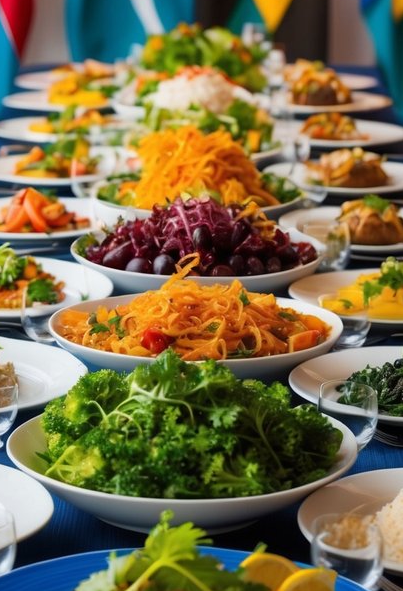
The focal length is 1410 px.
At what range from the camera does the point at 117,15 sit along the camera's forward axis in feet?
20.1

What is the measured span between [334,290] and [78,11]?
3.95 metres

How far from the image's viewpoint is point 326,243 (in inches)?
94.9

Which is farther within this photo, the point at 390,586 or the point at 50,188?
the point at 50,188

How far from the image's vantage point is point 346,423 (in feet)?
5.46

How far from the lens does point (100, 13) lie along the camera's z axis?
242 inches

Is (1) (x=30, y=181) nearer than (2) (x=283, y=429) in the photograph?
No

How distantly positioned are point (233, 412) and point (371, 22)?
4.73m

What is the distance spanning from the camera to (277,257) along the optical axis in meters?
2.31

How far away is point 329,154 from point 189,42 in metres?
1.05

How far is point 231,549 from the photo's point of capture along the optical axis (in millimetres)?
1466

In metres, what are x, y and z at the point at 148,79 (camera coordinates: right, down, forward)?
(-0.15, -0.60, 3.88)

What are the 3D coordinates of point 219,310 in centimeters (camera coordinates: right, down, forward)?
(2, 2, 190)

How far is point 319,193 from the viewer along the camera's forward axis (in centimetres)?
282

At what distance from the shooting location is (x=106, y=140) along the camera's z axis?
321cm

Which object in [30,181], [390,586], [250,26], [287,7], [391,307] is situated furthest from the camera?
[287,7]

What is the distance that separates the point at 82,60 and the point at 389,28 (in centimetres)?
134

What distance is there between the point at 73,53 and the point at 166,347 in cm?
448

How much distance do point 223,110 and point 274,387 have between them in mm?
1913

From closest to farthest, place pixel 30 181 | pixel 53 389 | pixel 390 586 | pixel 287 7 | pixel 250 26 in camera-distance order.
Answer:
pixel 390 586 < pixel 53 389 < pixel 30 181 < pixel 250 26 < pixel 287 7

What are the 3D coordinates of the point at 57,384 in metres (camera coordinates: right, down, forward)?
(-0.19, 0.12, 1.92)

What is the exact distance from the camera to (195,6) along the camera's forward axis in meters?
6.08

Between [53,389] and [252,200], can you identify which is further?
[252,200]
